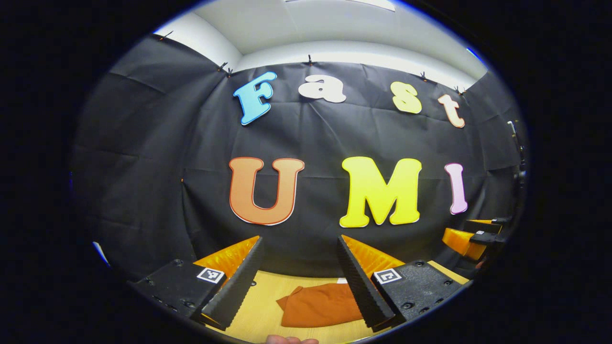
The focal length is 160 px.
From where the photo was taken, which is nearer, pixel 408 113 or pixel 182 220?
pixel 182 220

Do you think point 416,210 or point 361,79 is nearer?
point 416,210

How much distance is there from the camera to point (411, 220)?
1.833 feet

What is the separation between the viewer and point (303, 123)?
25.77 inches

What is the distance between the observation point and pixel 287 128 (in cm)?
65.1

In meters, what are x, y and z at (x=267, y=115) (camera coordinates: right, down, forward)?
(-0.178, -0.321, 0.661)

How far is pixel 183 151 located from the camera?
1.858 feet

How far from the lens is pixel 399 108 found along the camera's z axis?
635 mm

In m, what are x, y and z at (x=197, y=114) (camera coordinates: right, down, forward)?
(-0.578, -0.368, 0.608)

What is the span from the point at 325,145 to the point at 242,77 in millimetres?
744

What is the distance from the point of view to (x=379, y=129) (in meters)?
0.623

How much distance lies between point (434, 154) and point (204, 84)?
4.505 ft

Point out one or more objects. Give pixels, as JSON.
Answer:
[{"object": "rust-orange garment", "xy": [319, 305]}, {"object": "light wooden table", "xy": [260, 306]}]

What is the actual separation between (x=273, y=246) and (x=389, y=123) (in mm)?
836

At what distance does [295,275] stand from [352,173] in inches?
23.92

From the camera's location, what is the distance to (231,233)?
582mm

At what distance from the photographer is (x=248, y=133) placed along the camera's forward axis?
66.8 centimetres
